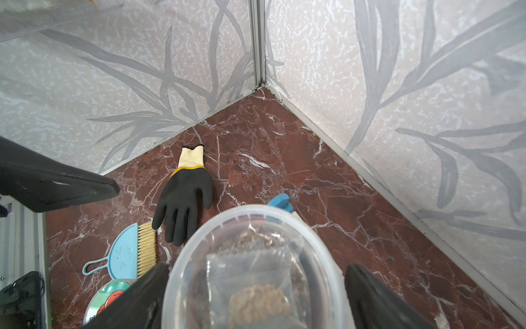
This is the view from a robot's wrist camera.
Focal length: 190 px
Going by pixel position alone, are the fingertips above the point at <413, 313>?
Yes.

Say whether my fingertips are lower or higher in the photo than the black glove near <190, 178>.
In the photo, the fingertips appear lower than the black glove near <190, 178>.

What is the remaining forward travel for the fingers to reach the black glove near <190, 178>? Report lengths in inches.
Estimated 13.3 in.

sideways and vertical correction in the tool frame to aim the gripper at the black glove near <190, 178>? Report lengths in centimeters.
Shift 17.0 cm to the left and 14.7 cm down.

